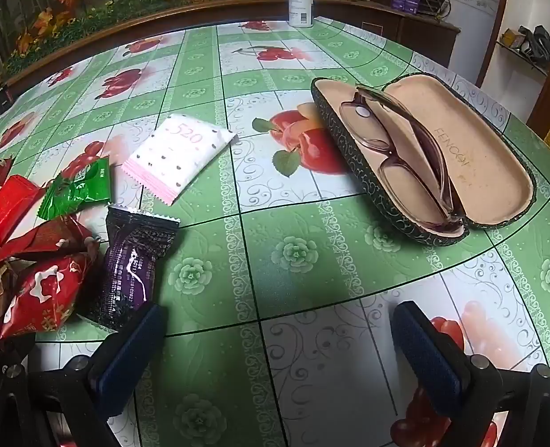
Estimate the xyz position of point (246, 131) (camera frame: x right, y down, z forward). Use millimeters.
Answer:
(-21, -67, 191)

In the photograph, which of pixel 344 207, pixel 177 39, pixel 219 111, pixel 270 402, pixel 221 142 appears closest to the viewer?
pixel 270 402

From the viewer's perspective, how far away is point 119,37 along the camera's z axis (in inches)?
31.40

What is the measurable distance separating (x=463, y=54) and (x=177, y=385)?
64.46 inches

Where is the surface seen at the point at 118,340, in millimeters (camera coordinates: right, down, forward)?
(-52, 39, 74)

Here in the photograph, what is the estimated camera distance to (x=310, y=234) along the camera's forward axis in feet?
0.45

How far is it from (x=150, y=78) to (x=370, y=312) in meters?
0.34

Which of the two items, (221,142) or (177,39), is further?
(177,39)

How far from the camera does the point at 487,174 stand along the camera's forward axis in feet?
0.45

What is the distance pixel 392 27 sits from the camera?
93.2cm

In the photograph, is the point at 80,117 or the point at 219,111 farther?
the point at 80,117

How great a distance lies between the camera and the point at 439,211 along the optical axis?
5.09 inches

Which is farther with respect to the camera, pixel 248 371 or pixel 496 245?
pixel 496 245

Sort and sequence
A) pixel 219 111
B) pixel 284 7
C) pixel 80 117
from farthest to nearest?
pixel 284 7 > pixel 80 117 > pixel 219 111

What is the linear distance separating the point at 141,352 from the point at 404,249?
0.424ft

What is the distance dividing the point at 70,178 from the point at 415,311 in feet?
0.70

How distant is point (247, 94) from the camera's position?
0.23 m

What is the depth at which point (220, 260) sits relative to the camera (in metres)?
0.13

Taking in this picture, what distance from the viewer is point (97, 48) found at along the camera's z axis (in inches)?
31.14

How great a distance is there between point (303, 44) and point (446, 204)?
33.7 cm

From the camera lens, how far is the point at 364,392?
0.09 metres

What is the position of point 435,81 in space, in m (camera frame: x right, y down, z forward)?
(0.135, -0.121, 0.179)

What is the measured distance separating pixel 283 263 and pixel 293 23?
48.0 cm
